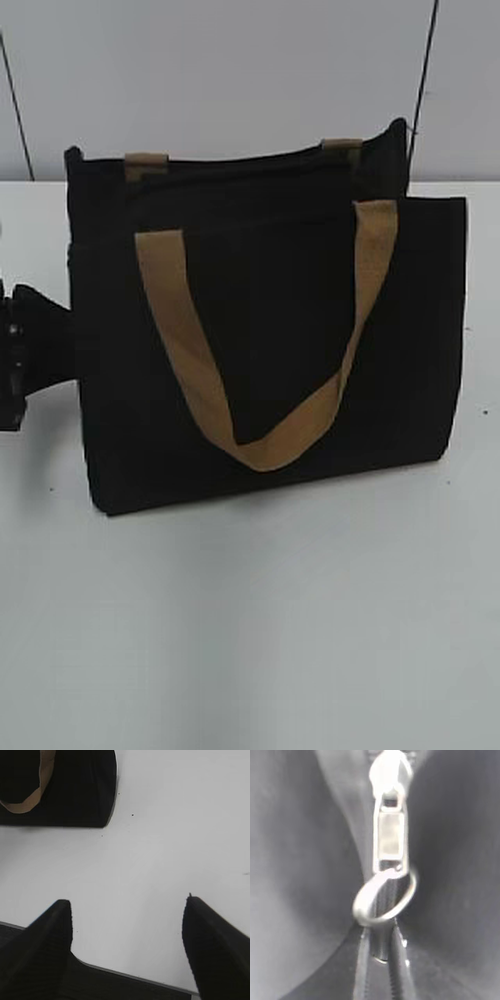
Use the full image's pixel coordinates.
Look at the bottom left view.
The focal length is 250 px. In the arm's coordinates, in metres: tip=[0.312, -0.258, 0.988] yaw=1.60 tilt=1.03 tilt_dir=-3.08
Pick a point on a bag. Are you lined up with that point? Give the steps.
Bag: pixel (67, 791)
Going straight down, the gripper lands at: (134, 990)
Gap right in the image ≈ -0.097 m
Gap up in the image ≈ 0.275 m
Image right, in the arm's axes = (cos(yaw), sin(yaw)) = (cos(1.60), sin(1.60)) = (-0.029, 1.000)
Image up, in the arm's axes = (-sin(yaw), cos(yaw)) = (-1.000, -0.029)
Move = gap right × image right + gap up × image up = -0.097 × (-0.029, 1.000) + 0.275 × (-1.000, -0.029) = (-0.272, -0.105) m
New position = tip + move = (0.312, -0.258) + (-0.272, -0.105) = (0.040, -0.363) m
Length of the move = √((-0.272)² + (-0.105)²) = 0.292 m
Lined up (within 0.02 m)? 0.292 ≥ 0.02, so no
